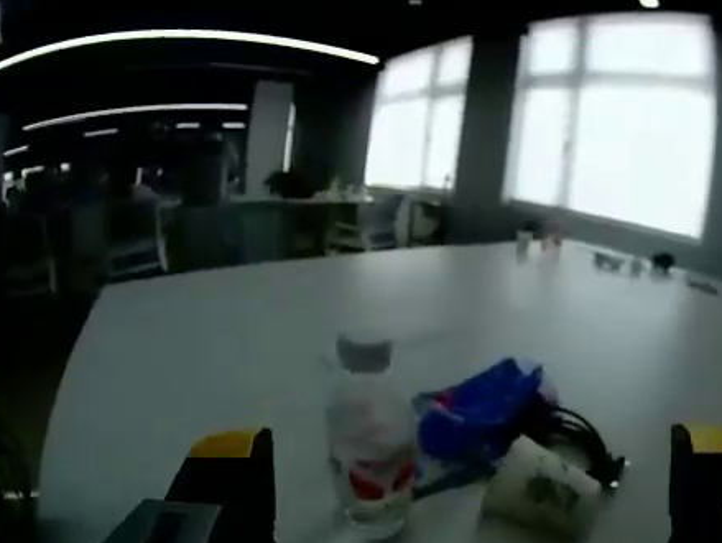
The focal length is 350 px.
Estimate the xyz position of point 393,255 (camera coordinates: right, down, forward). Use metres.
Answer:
(0.110, -0.052, 1.170)

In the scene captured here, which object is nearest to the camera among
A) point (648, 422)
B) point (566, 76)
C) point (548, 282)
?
point (648, 422)

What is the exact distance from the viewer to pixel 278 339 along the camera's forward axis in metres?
0.566

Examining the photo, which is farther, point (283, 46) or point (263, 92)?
point (263, 92)

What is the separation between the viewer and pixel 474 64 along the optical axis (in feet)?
9.811

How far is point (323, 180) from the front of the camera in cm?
589.0

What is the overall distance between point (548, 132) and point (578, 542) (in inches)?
115.90

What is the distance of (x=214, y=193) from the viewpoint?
95.96 inches

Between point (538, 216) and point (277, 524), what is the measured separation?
2.906m

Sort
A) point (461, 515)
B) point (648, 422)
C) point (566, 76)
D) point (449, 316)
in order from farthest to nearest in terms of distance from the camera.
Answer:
point (566, 76) > point (449, 316) > point (648, 422) > point (461, 515)

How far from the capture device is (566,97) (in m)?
2.206

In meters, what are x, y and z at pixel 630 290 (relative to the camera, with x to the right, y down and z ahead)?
(0.860, 0.058, 0.882)

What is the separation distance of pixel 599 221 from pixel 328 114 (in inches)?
195.45

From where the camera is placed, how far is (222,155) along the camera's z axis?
2.383 meters

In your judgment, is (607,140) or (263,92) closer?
(607,140)

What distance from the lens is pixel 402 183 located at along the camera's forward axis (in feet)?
13.625

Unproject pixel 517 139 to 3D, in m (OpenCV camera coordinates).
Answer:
(1.307, -1.191, 2.693)

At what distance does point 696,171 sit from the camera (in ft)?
4.593

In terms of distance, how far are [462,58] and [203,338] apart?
3.702 m

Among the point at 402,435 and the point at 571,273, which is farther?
the point at 571,273

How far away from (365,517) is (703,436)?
0.734 feet

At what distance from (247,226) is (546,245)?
1.226 meters

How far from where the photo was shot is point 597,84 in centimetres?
194.3
